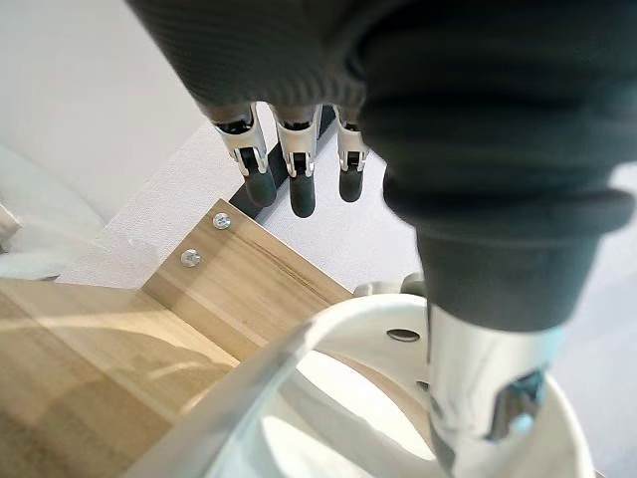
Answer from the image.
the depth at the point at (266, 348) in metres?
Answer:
0.09m
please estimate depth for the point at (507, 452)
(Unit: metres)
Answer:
0.08m
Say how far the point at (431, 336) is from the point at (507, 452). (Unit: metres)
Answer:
0.04m
